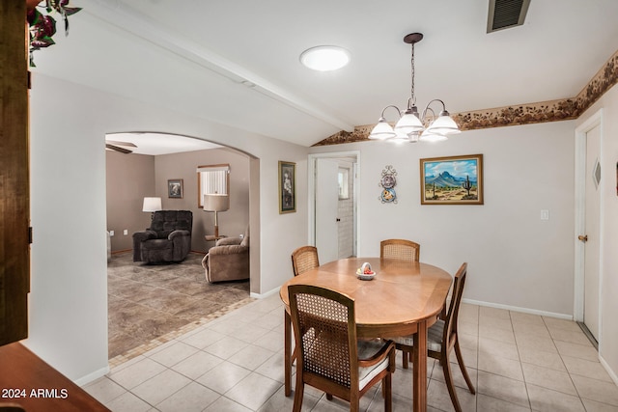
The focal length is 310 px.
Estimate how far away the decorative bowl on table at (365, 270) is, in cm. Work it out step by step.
Edges: (356, 273), (375, 273)
Physical span ≈ 15.4 cm
Span in the image = 375 - 356 = 19 px
Distance from the camera = focal length * physical span / span in the image = 310 * 15.4 / 19 = 251.3 cm
